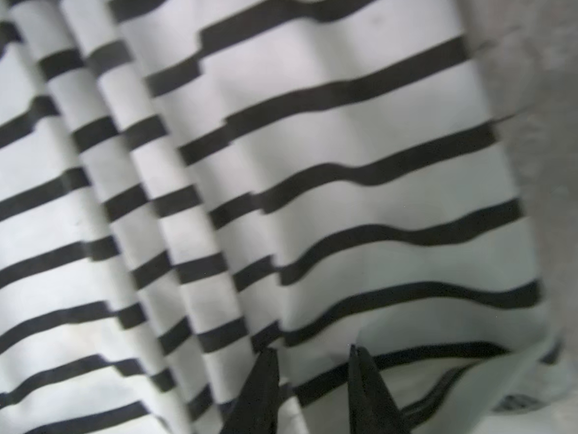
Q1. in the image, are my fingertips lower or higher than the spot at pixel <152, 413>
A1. higher

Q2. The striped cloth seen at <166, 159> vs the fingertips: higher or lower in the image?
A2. higher

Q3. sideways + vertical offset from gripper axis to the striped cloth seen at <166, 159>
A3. 0.038 m left, 0.052 m up

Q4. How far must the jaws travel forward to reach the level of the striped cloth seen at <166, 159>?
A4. 0.020 m

